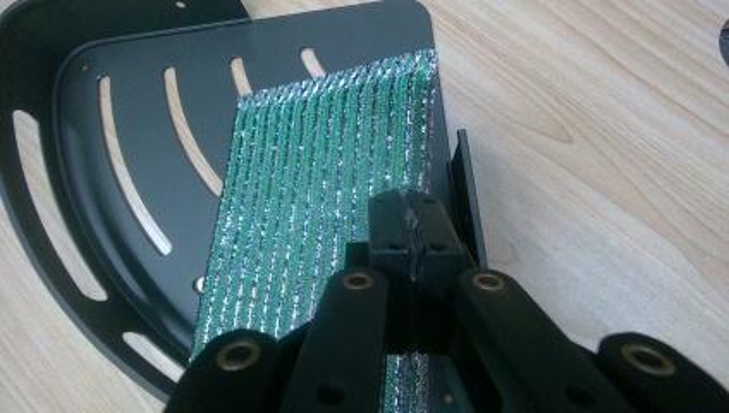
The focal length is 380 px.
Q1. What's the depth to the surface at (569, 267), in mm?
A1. 169mm

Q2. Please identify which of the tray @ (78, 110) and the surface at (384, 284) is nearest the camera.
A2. the surface at (384, 284)

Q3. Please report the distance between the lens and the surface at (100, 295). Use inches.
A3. 7.5in

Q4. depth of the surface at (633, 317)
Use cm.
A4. 16.2cm

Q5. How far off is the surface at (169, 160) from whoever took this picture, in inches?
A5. 7.9in

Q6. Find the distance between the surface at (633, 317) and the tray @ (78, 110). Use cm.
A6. 30.6cm

